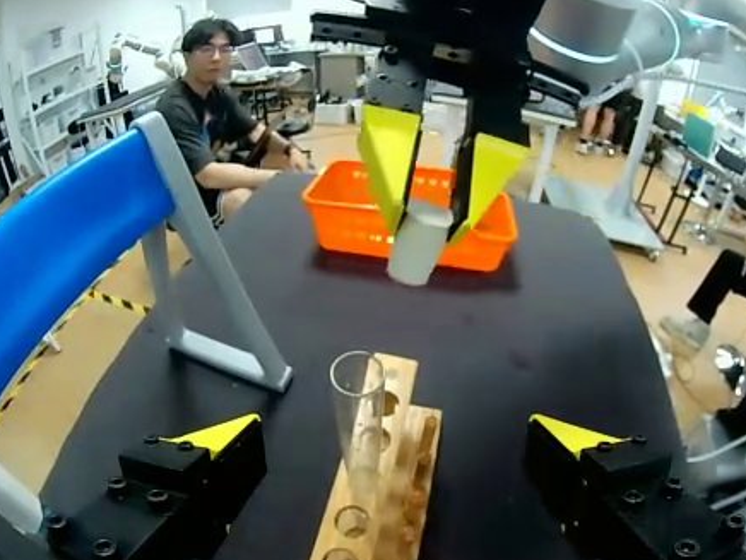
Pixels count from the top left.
| length of the stopper at x=421, y=238 | 2.9 cm |
| camera proximity the stopper at x=421, y=238 vs the bench at x=546, y=357 | the stopper |
| width across the stopper at x=421, y=238 | 1.6 cm |
